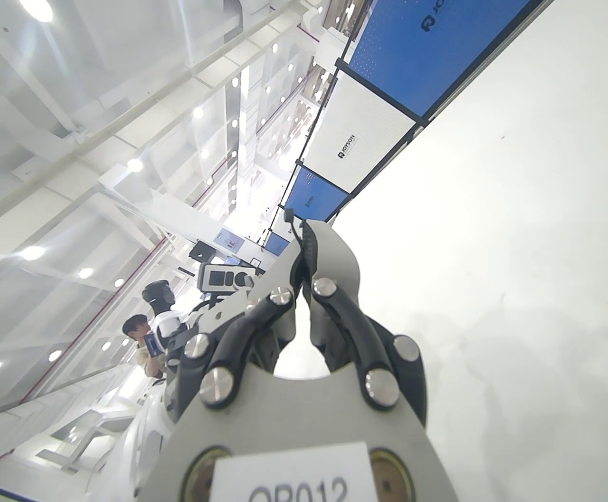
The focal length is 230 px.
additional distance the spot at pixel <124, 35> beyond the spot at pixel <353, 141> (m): 1.4
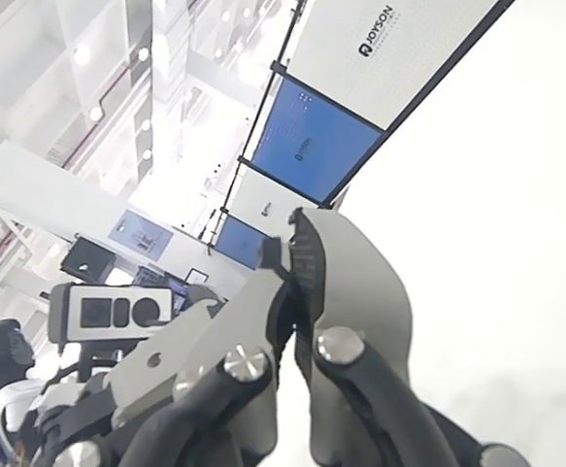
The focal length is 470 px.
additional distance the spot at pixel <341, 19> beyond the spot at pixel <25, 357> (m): 0.8
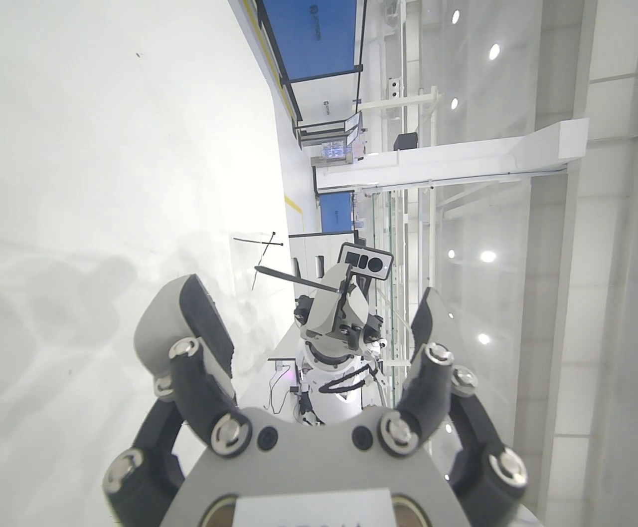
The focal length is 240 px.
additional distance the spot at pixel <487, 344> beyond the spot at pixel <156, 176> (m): 3.4
